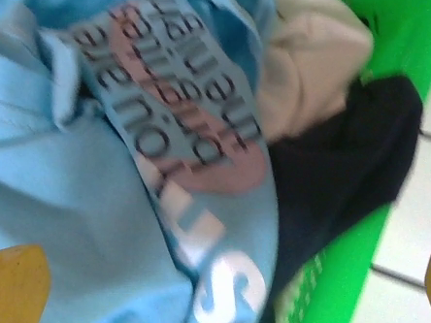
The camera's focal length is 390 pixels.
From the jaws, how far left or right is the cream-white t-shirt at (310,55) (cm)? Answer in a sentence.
To be in line with the cream-white t-shirt at (310,55), the fingertips should slide 4.1 cm right.
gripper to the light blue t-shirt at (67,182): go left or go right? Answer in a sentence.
The side of the gripper that the light blue t-shirt at (67,182) is on is the left.
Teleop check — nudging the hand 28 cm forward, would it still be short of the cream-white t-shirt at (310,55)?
nope
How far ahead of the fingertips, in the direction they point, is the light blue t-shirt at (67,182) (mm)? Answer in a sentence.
The fingertips would draw even with the light blue t-shirt at (67,182) after a forward move of 48 mm.
